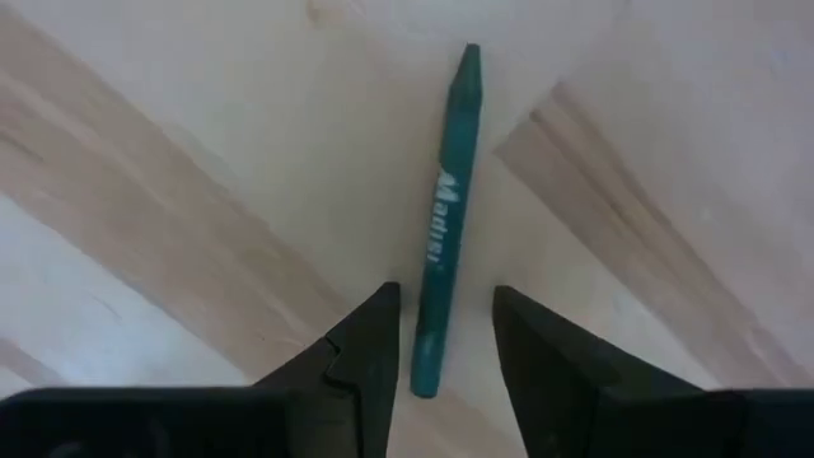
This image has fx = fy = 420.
Where in the image do you see the green pencil, and how far from the camera (in millimeters)? Write "NOT_FOUND" for anything that's not in the picture. (443,229), 98 mm
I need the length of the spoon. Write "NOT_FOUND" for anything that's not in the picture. NOT_FOUND
